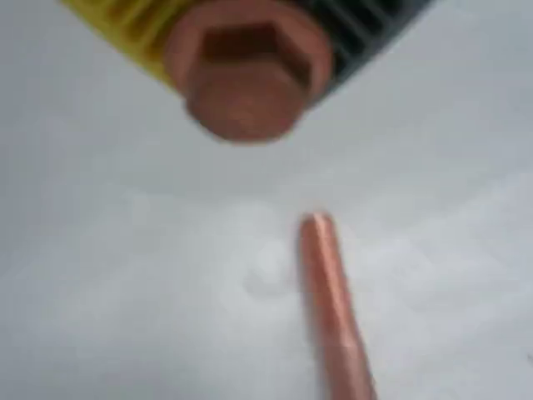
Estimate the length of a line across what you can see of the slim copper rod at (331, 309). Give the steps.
Actual size ≈ 2.4 cm
Edge pixels: (308, 315), (352, 304)
Size in pixels = √((352 - 308)² + (315 - 304)²) = 45 px
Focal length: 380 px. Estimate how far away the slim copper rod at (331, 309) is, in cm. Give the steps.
Depth = focal length × actual size / size in pixels = 380 × 2.4 / 45 = 20.3 cm
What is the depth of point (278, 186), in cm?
19.4
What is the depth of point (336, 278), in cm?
19.4
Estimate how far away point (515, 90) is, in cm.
17.0
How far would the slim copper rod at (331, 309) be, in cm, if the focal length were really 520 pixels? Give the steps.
Depth = focal length × actual size / size in pixels = 520 × 2.4 / 45 = 27.7 cm
